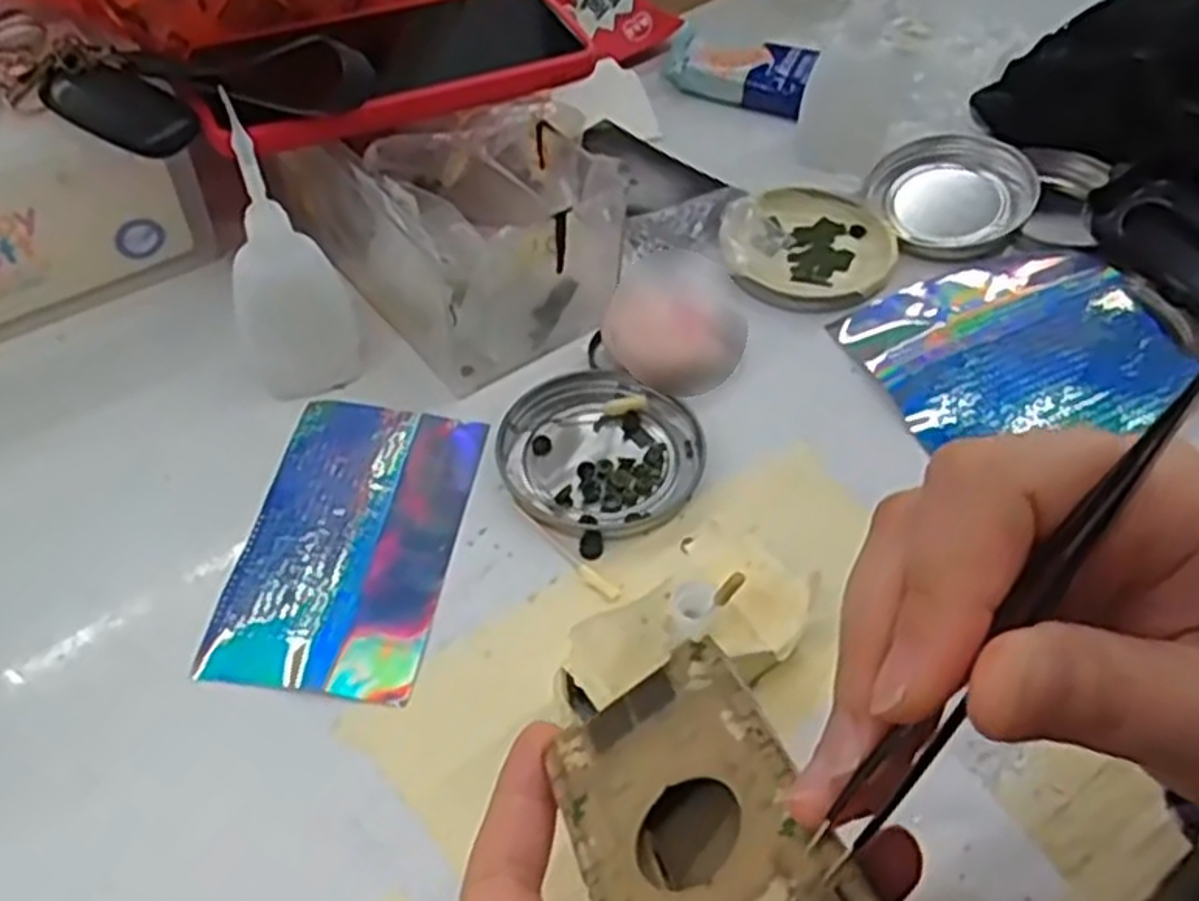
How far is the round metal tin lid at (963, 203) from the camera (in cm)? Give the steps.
Opposite edges: (863, 195), (1040, 195)
Actual size ~ 8.7 cm
Apparent size = 1040 - 863 = 177 px
Focal length ~ 1000 px
Distance from the camera = focal length * actual size / apparent size = 1000 * 8.7 / 177 = 49.2 cm
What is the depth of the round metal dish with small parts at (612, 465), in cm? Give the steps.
Opposite edges: (494, 452), (706, 452)
Actual size ~ 8.4 cm
Apparent size = 706 - 494 = 212 px
Distance from the camera = focal length * actual size / apparent size = 1000 * 8.4 / 212 = 39.6 cm
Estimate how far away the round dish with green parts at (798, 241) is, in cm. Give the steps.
Opposite edges: (720, 249), (898, 249)
Actual size ~ 8.4 cm
Apparent size = 898 - 720 = 178 px
Distance from the camera = focal length * actual size / apparent size = 1000 * 8.4 / 178 = 47.2 cm
